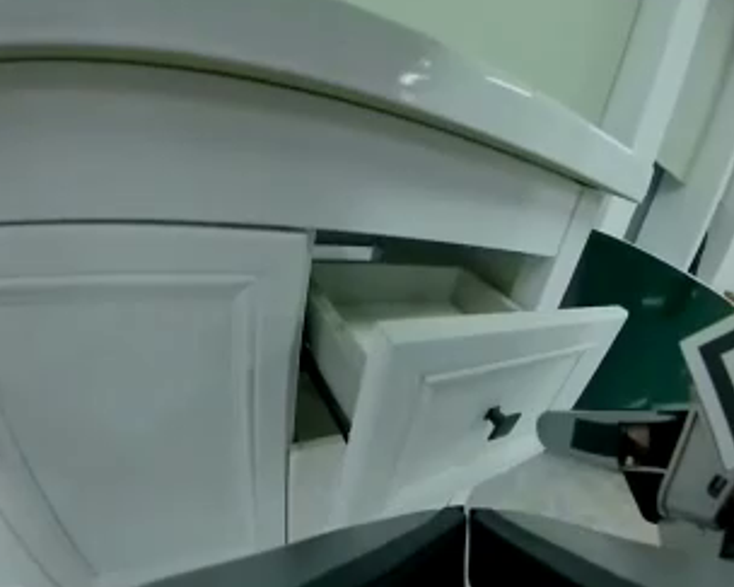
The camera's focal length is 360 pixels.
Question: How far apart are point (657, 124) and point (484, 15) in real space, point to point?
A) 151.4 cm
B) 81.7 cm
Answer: B

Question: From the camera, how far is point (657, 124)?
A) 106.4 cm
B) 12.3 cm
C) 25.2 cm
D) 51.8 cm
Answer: A

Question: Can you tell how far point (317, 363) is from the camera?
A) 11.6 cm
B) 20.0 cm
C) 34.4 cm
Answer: C

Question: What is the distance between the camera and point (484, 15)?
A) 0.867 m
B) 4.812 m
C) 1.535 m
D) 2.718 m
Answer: A

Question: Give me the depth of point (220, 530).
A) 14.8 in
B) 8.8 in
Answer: A

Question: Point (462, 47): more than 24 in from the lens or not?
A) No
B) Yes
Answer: B

